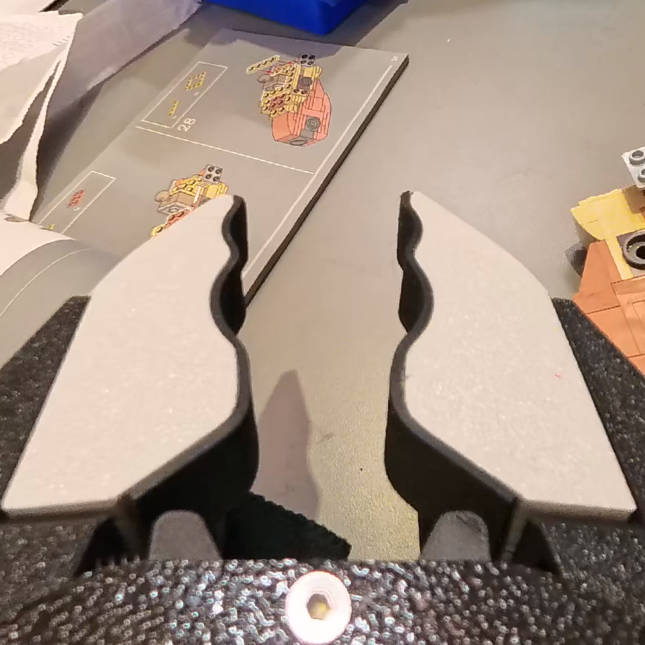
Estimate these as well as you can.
### which is deeper point <561, 22> or point <193, 320>
point <561, 22>

### distance from camera to point <263, 244>? (Unit: inches) Number only.
8.7

### So how far away from us is point <472, 203> in this picture? (Unit: inches) Number only.
8.4

### Does point <48, 171> or point <456, 138> sit farther from the camera?
point <48, 171>

### the camera and point <561, 4> more than 7.6 in apart? True or false?
true

### What is the Euclidean distance between point <456, 138> and point <193, 320>? (Unit: inches) Number only.
7.4

